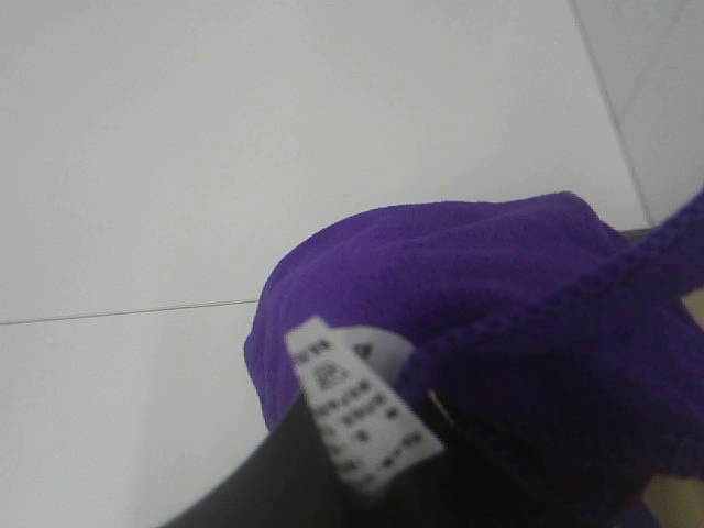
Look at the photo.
1. Compute the depth of point (635, 210) in camera coordinates.
594 millimetres
2. what is distance of point (287, 460) to the camera
75 millimetres
3. Point (12, 359) — depth?
554 millimetres
4. At what distance from the camera does point (28, 362) appear?
551 millimetres
5. distance camera point (271, 64)
724 millimetres
6. how far away is point (206, 62) from the camera in this shot
733 millimetres
7. If you measured straight from point (206, 62) to point (271, 64) with a ruler, what would you get?
87 millimetres
8. At what distance from the camera does point (611, 177) appear?
616 millimetres
